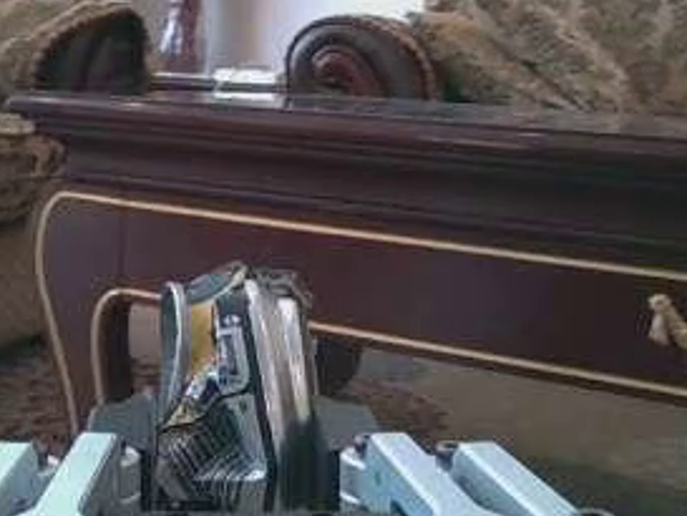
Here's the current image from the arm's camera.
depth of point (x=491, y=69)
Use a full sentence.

The estimated depth of point (x=491, y=69) from the camera is 206.0 cm.

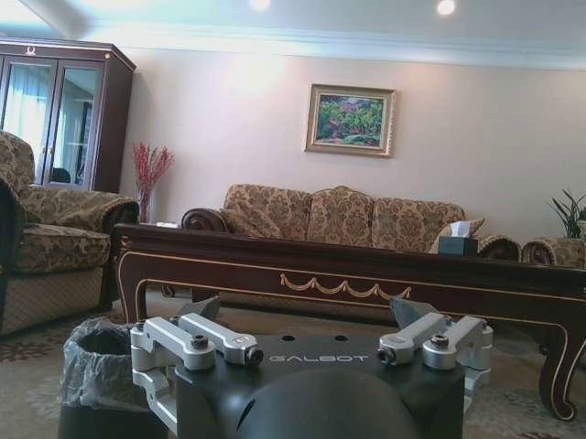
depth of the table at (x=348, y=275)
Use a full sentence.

The estimated depth of the table at (x=348, y=275) from the camera is 123.7 cm.

